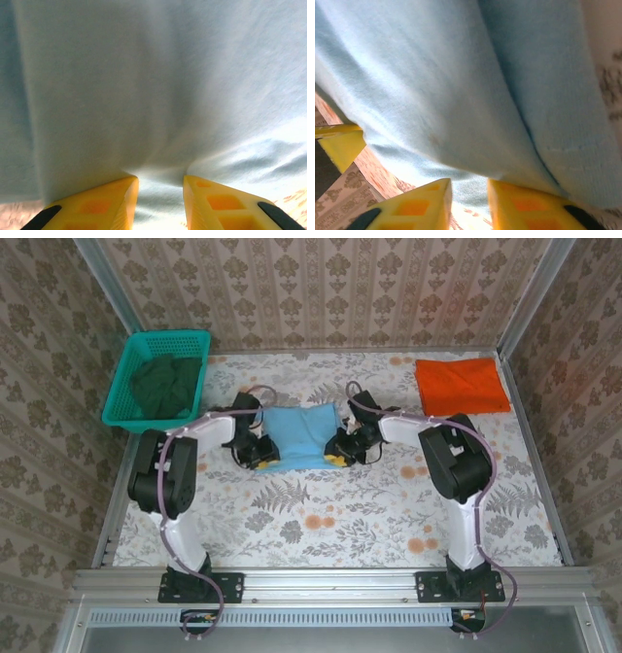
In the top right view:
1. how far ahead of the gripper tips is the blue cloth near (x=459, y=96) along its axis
Estimated 1.1 cm.
